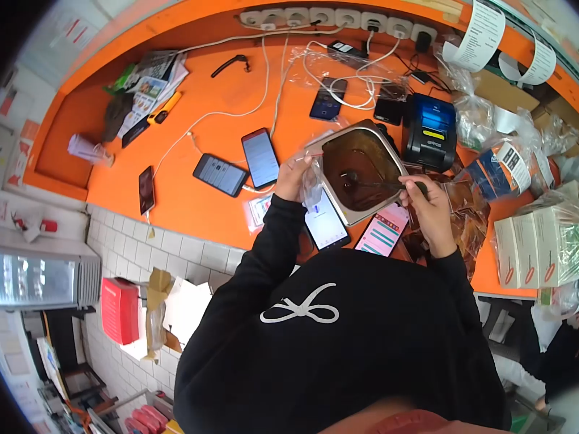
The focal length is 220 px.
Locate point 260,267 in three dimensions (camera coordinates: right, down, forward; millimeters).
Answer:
(-48, 82, 354)

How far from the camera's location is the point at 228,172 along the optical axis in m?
0.54

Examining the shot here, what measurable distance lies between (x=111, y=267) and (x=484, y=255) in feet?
7.91

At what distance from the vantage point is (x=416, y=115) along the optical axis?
0.41 metres

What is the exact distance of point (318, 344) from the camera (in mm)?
191

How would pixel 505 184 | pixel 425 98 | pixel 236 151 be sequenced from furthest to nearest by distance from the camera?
1. pixel 236 151
2. pixel 425 98
3. pixel 505 184

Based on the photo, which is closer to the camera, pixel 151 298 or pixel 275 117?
pixel 275 117

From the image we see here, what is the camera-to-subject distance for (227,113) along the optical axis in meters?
0.59

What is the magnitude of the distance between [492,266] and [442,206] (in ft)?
1.03

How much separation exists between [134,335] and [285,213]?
2.960 feet

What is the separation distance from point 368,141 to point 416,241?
0.788ft

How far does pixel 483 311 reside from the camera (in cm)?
86.8

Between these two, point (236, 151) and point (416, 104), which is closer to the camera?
point (416, 104)

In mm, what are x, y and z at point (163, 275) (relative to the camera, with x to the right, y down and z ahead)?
(-619, 273, 930)

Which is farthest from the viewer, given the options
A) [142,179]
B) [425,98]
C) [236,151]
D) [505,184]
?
[142,179]

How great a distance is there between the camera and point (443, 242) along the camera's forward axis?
0.918ft

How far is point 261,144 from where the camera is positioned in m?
0.54

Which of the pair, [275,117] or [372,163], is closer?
[372,163]

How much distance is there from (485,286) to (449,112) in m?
0.44

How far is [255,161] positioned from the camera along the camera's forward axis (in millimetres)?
532

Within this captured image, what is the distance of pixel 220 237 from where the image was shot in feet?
1.69

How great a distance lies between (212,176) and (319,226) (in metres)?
0.31

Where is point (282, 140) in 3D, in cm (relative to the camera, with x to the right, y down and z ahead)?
(-1.9, -19.3, 54.3)
